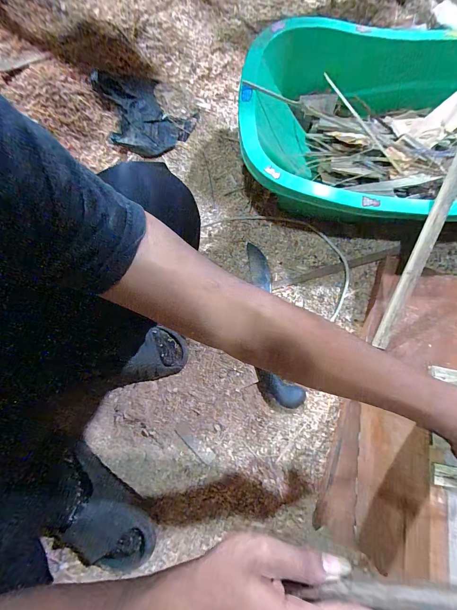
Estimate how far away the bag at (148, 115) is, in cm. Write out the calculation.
Opposite edges: (90, 79), (195, 126)
Actual size ≈ 28.7 cm
Size in the image = sqrt((195 - 90)^2 + (126 - 79)^2) = 115 px
Focal length ≈ 290 px
Distance from the camera = focal length * actual size / size in the image = 290 * 28.7 / 115 = 72.4 cm
